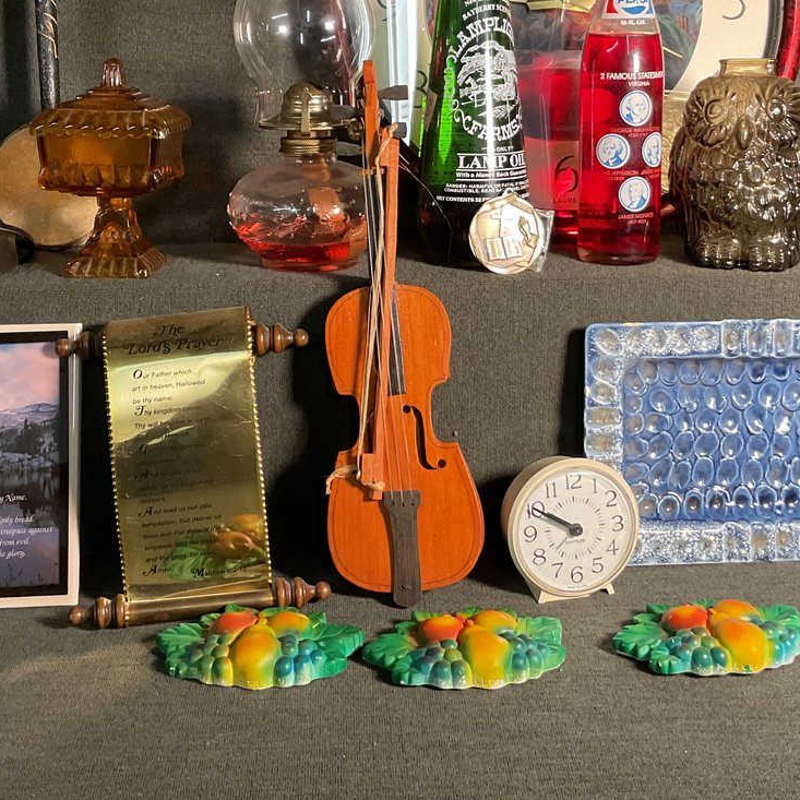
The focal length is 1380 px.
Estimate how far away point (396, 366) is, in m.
0.986
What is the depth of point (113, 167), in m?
1.020
